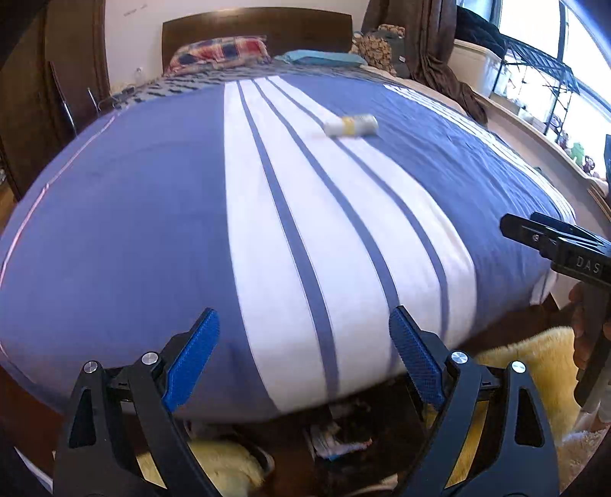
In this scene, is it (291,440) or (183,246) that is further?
(291,440)

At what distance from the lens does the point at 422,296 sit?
0.520 ft

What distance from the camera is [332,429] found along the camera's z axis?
0.421 meters

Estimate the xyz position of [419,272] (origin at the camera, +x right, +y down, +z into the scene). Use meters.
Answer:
(0.086, 0.019, 0.164)

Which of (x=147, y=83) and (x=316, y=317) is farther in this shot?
(x=147, y=83)

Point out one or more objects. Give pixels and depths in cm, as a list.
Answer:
- bottle (351, 125): 30.3 cm
- checked pillow (220, 52): 97.3 cm
- dark bin (344, 440): 40.1 cm
- bed (115, 214): 18.5 cm

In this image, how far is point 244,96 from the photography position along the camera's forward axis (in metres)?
0.486

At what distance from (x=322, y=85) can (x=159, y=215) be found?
65.7cm

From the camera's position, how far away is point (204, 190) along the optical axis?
8.30 inches

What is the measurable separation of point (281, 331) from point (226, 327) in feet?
0.113

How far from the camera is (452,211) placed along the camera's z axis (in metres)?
0.207

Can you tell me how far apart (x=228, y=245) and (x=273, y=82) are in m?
0.687

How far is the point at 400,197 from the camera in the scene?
8.35 inches

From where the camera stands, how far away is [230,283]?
0.148 m

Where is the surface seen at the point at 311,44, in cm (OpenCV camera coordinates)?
(3.8, -153.5, 130.5)

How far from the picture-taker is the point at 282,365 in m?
0.135

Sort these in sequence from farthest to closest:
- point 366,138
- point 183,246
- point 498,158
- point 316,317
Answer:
1. point 498,158
2. point 366,138
3. point 183,246
4. point 316,317

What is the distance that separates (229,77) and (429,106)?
84.2 centimetres
